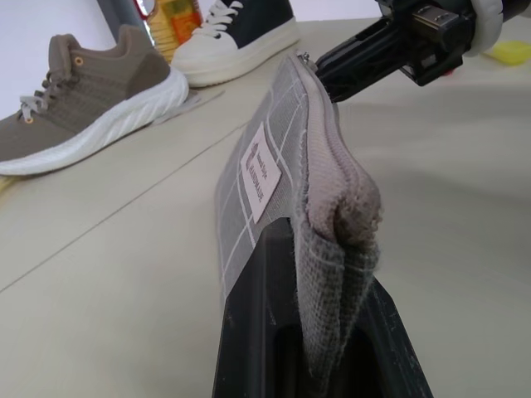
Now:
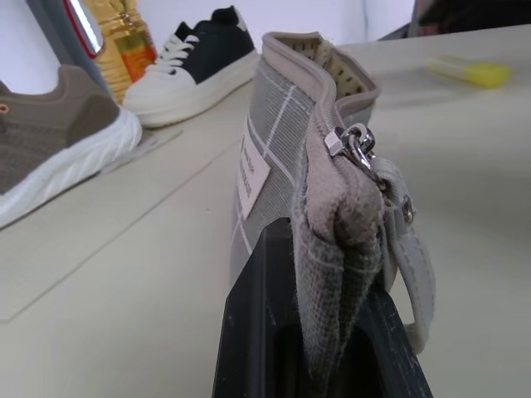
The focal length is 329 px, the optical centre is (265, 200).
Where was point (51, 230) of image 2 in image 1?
[115, 167]
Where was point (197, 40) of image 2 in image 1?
[241, 6]
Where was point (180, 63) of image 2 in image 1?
[224, 28]
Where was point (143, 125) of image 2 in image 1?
[190, 84]
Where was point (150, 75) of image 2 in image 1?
[197, 38]
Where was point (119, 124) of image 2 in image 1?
[169, 82]
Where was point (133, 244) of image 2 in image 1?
[185, 179]
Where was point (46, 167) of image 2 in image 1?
[109, 114]
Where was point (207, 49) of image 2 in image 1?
[249, 16]
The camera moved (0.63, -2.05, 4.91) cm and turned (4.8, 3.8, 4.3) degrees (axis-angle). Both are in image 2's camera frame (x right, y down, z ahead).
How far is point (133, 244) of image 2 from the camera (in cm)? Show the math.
Match in image 1: (185, 179)
Lens distortion: small
With the camera's turn undone = (185, 179) rotated by (-4.8, -3.8, -4.3) degrees = (161, 213)
Disparity in y = 213 - 244 = -31 px
Pixels from centre = 213 - 200 = 13 px
Depth = (focal length * move down - pixels from centre * move ahead) / disparity = (329 * (-2.05) - 13 * 4.91) / (-31) = (-674.45 - 63.83) / (-31) = -738.28 / (-31) = 23.8 cm
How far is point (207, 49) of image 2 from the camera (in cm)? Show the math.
Match in image 1: (249, 16)
Lens distortion: small
With the camera's turn undone = (249, 16) rotated by (-4.8, -3.8, -4.3) degrees = (216, 52)
Disparity in x = 216 - 207 = 9 px, too small to triangulate
Depth ~ 47.1 cm
